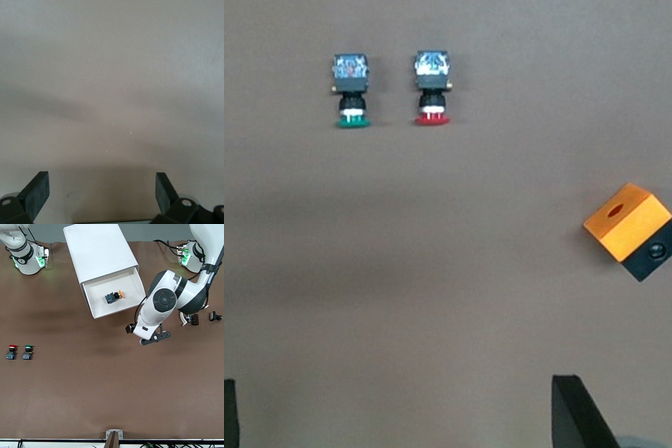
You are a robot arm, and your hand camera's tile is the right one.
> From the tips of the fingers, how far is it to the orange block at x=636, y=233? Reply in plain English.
The orange block at x=636, y=233 is 44.7 centimetres away.
